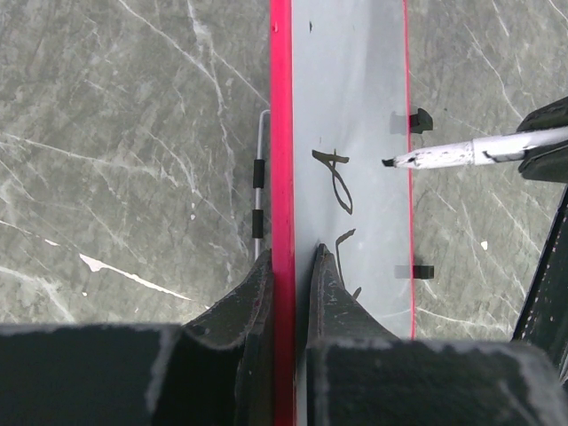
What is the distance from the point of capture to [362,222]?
0.201m

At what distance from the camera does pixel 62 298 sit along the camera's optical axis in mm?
337

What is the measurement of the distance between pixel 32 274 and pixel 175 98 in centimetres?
19.3

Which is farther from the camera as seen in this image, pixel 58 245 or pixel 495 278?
pixel 495 278

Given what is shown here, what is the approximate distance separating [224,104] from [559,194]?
38.9 cm

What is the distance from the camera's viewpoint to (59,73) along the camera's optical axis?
347 millimetres

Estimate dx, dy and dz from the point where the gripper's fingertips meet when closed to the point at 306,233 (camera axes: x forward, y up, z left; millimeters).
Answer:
(-19, 11, -1)

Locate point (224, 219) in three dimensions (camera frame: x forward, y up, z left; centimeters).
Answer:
(36.0, -0.6, 5.4)

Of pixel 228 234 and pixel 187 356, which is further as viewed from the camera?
pixel 228 234

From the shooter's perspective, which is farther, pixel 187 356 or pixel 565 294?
pixel 565 294

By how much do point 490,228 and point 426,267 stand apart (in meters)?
0.099

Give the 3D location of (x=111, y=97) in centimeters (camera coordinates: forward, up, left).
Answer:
(35.2, 10.3, 15.2)

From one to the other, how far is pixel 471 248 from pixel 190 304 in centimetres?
29.3

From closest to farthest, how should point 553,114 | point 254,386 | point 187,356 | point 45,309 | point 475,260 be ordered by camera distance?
1. point 187,356
2. point 254,386
3. point 553,114
4. point 45,309
5. point 475,260

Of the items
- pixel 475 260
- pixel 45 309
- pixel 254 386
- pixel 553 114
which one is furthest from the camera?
pixel 475 260

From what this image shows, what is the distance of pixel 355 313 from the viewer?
8.6 cm

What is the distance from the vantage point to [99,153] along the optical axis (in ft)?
1.142

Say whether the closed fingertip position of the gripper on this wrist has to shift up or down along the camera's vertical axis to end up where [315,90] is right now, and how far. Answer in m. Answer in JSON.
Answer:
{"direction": "up", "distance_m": 0.064}

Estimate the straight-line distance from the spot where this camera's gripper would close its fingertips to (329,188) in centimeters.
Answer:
3.2

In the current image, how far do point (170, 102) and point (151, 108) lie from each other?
0.018 m

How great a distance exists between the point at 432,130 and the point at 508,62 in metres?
0.131

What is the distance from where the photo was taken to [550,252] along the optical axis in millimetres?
411

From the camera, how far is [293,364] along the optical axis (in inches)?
4.25

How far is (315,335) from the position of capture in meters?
0.075

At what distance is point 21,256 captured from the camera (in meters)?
0.335

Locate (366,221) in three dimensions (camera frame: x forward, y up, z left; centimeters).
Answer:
(20.8, -0.5, -4.6)

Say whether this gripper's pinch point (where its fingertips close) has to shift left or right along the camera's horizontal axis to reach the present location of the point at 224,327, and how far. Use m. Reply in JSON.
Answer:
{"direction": "left", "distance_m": 0.019}
